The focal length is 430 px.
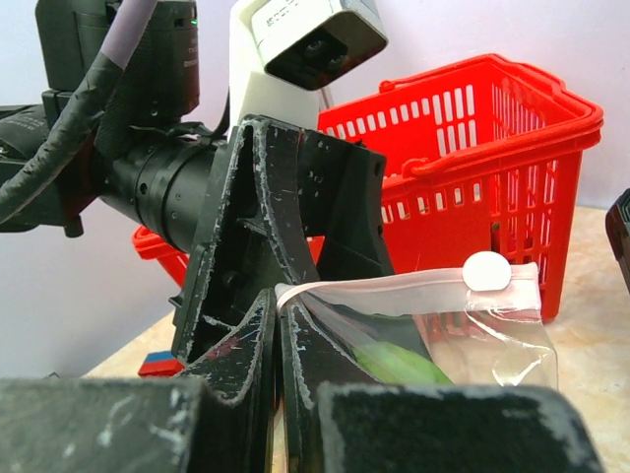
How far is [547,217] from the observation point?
40.4 centimetres

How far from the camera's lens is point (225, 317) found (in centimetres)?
16.2

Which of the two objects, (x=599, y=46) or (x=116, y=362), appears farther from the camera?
(x=116, y=362)

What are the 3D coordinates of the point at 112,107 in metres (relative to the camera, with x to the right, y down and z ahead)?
(-0.099, -0.062, 0.201)

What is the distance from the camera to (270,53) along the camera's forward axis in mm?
162

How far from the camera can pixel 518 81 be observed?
0.490 meters

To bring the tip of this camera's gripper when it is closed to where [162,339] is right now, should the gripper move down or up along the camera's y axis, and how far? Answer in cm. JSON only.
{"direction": "down", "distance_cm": 14.9}

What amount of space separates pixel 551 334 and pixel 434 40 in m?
0.495

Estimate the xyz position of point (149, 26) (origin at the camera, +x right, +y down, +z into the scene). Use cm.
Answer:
(-7.3, -9.2, 18.2)

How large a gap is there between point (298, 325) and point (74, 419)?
0.079 metres

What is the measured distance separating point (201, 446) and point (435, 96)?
655 millimetres

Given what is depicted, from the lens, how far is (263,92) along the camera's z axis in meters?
0.169

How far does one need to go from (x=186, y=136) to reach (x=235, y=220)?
0.272 ft

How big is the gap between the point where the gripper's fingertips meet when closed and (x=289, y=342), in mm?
52

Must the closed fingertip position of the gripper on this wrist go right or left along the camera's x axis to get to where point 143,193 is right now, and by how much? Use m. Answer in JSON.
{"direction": "left", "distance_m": 0.072}

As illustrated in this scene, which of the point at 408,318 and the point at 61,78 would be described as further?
the point at 61,78

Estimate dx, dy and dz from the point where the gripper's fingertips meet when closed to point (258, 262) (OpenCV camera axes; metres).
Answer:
(-0.009, -0.012, 0.008)

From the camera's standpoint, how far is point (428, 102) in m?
0.629

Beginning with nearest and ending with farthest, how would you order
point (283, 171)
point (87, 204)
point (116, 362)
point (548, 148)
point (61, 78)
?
point (283, 171), point (61, 78), point (87, 204), point (548, 148), point (116, 362)

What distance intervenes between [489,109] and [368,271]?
0.500 meters

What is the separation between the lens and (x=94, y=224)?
69.9cm

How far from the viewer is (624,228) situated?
1.101ft

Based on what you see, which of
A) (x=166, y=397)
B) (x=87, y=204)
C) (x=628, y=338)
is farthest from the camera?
(x=628, y=338)

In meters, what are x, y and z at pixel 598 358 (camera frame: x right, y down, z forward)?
(0.281, 0.121, 0.435)

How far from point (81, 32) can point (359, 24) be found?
0.125 meters

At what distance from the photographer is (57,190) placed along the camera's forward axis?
0.205 metres

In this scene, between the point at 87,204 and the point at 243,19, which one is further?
the point at 87,204
